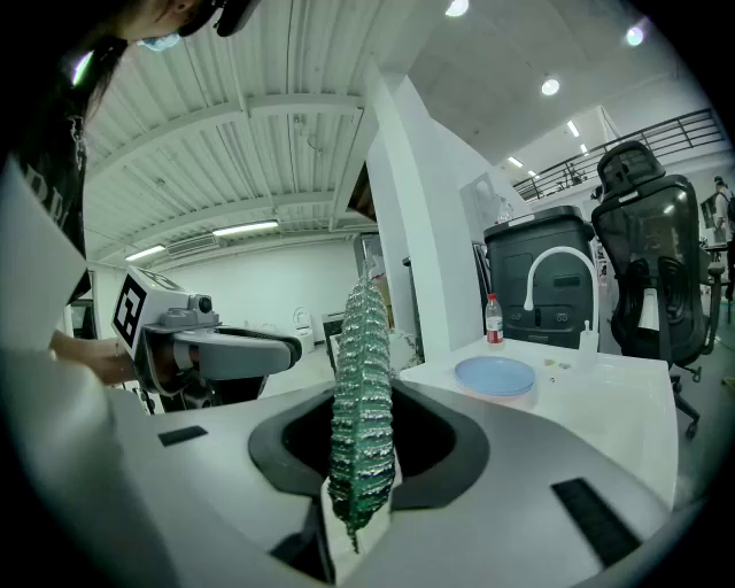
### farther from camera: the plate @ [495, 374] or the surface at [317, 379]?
the surface at [317, 379]

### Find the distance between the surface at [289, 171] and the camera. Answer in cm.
around 205.2 cm

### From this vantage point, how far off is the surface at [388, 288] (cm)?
around 188.9 cm

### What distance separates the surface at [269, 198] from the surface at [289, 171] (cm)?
around 54.8 cm

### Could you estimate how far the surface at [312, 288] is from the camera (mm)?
around 3974 mm

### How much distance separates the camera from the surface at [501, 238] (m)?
around 0.777 m

